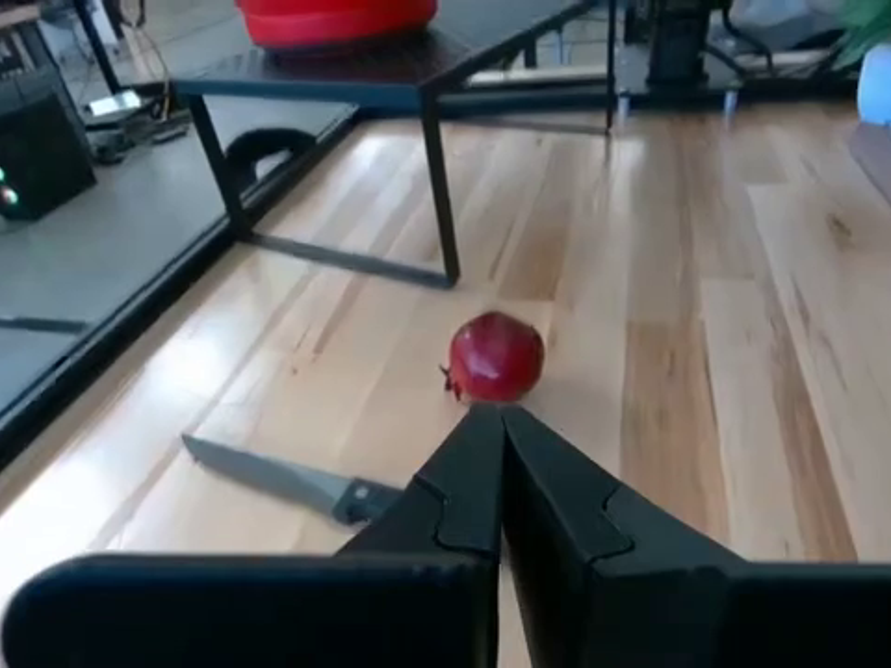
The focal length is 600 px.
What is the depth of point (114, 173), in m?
3.36
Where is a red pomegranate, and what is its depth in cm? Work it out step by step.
Position in the image: (498, 346)
Endpoints: (450, 352), (542, 361)
Size in the image = sqrt((542 - 450)^2 + (361 - 352)^2) = 92 px
Actual size: about 4.6 cm
Depth = focal length * actual size / size in the image = 600 * 4.6 / 92 = 30.0 cm
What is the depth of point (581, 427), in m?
0.30
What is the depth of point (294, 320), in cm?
40.7
